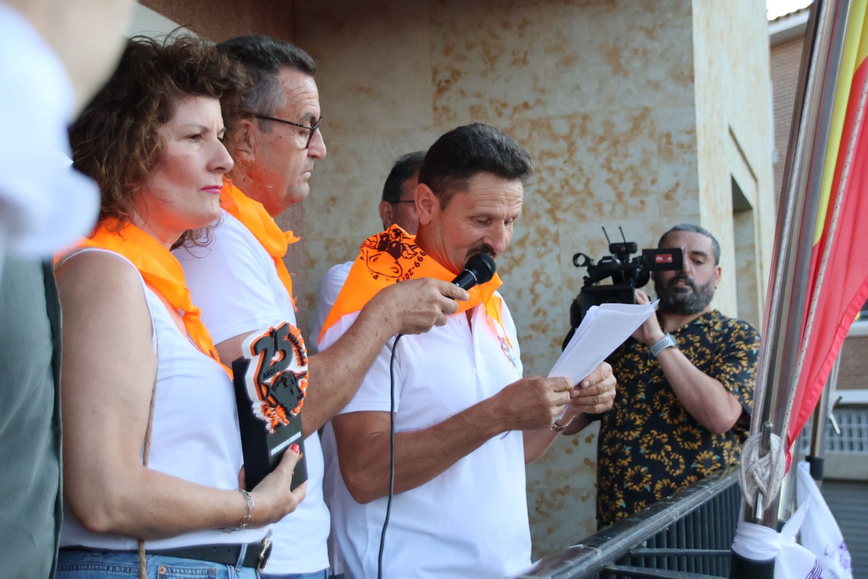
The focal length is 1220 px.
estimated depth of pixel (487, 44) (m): 4.31
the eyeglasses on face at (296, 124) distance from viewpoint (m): 2.49
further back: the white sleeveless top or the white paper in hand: white paper in hand
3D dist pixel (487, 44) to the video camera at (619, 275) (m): 1.21
